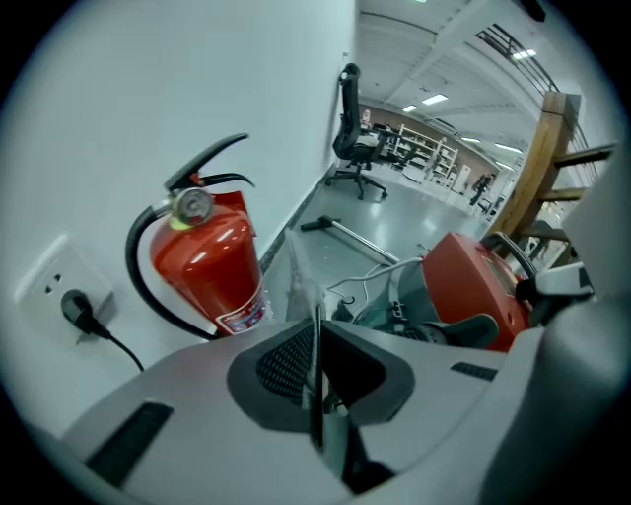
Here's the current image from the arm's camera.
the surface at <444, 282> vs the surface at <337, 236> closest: The surface at <444, 282>.
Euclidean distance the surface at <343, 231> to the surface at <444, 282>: 0.670 m.
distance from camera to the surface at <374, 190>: 1.636 m.
